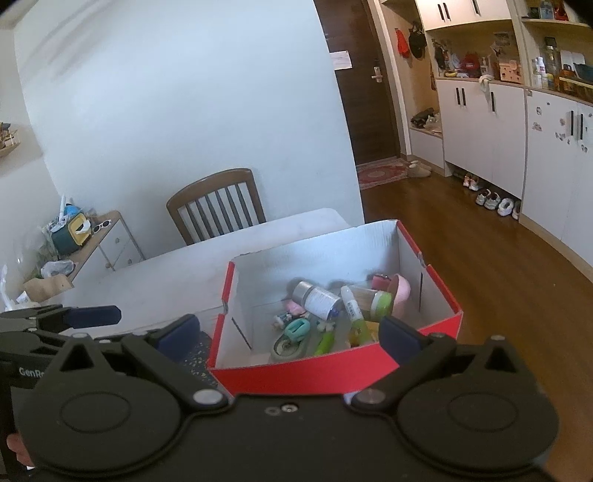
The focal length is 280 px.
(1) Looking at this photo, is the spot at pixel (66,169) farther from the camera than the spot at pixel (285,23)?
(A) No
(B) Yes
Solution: B
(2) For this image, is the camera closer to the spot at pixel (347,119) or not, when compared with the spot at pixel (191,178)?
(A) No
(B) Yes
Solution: A
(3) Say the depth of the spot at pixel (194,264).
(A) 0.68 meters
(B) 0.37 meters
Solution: A
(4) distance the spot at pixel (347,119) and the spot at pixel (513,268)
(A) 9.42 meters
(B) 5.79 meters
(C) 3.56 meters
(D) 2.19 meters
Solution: D
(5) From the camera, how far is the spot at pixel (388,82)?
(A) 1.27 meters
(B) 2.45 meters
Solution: B
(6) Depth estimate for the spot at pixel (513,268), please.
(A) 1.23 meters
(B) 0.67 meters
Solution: A
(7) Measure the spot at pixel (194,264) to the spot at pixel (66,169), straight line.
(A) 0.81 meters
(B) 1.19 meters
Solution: B
